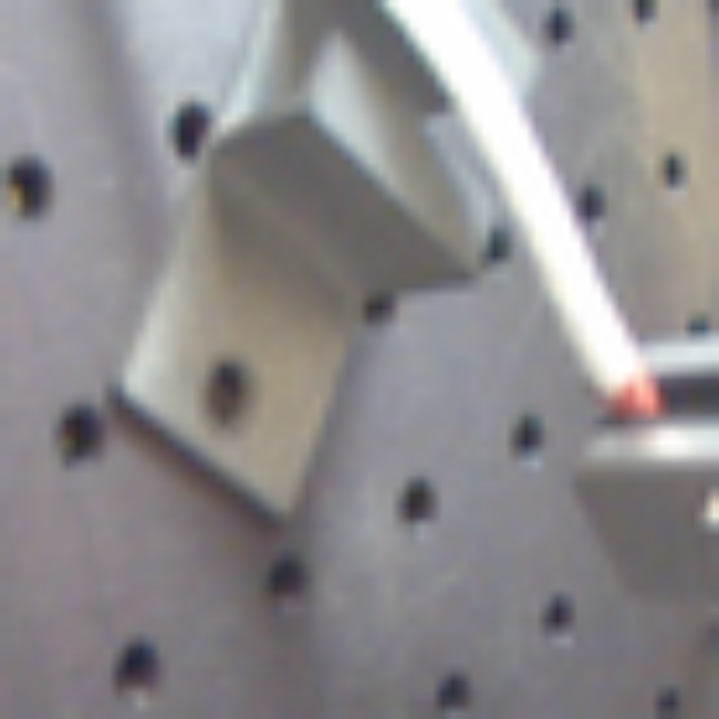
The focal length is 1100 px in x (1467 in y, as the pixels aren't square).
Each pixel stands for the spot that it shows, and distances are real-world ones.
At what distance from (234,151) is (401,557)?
0.176 feet

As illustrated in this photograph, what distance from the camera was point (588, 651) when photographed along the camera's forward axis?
0.188 metres

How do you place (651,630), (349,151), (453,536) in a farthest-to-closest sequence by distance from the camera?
(651,630), (453,536), (349,151)

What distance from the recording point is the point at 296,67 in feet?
0.491

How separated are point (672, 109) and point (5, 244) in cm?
13.0

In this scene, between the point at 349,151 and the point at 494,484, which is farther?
the point at 494,484

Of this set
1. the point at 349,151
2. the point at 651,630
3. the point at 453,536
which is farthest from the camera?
the point at 651,630

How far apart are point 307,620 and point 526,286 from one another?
0.189ft

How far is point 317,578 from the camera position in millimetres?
155

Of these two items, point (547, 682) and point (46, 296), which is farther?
point (547, 682)

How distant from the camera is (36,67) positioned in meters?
0.133

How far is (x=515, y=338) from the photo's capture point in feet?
0.588

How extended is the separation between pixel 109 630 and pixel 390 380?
0.052 metres

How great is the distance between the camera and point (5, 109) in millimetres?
130

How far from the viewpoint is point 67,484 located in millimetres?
134

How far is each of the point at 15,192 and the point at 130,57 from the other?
0.020m

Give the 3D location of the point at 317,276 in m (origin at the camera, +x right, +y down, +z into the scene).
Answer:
(-0.006, -0.009, 0.153)

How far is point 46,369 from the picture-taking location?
13.3 cm

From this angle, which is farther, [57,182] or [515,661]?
[515,661]

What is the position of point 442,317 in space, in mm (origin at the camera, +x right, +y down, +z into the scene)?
(13, -5, 170)

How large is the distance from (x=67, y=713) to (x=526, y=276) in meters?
0.092

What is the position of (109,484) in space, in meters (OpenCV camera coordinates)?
(-0.032, 0.012, 0.137)

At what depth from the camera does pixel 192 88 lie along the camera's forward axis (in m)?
0.146
